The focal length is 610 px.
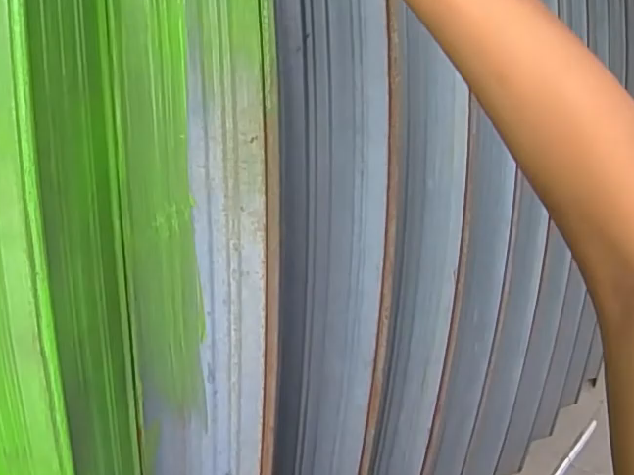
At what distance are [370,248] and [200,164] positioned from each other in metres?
0.20

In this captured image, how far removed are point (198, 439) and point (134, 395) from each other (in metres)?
0.07

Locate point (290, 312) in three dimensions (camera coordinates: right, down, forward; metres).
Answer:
(-0.024, 0.071, 0.575)

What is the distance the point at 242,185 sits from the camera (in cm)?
42.2

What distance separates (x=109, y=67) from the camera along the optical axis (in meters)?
0.37

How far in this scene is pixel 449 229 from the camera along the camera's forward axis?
2.232 feet

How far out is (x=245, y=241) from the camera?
43.6 centimetres

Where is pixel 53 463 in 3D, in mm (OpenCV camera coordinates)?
(-159, 150, 342)

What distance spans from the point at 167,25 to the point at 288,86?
15.8 cm

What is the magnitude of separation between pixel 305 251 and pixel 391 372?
252 mm

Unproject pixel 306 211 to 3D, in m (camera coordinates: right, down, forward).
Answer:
(-0.009, -0.023, 0.545)

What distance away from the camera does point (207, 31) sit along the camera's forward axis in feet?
1.25

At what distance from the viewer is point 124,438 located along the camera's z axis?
43.8cm

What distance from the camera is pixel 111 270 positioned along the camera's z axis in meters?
0.40

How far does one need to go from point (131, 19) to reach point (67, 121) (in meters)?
0.09

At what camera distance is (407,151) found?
640 mm

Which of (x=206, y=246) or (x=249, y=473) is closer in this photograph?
(x=206, y=246)

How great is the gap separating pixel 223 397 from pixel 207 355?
0.04 m

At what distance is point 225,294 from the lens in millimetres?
443
